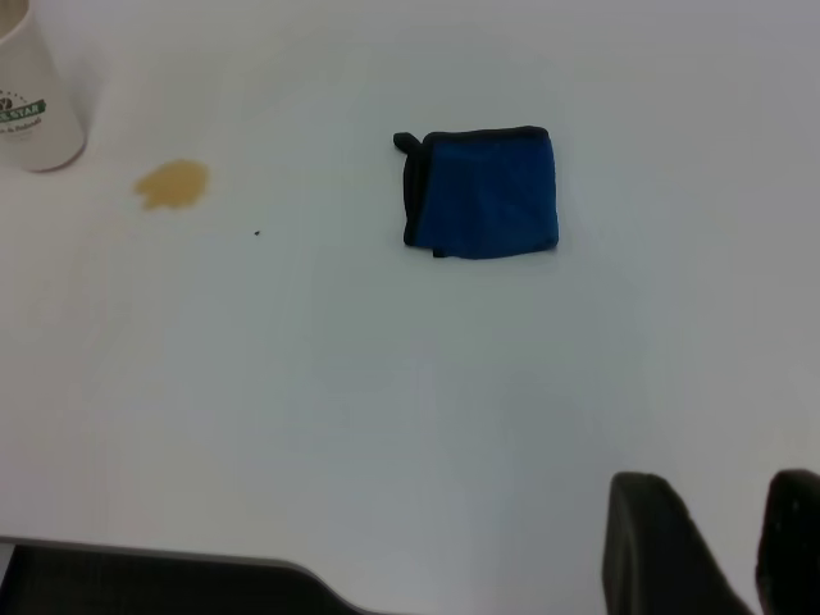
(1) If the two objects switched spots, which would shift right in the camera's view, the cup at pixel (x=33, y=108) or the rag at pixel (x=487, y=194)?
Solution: the cup
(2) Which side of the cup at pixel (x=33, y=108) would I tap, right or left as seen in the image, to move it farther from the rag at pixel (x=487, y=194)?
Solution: right
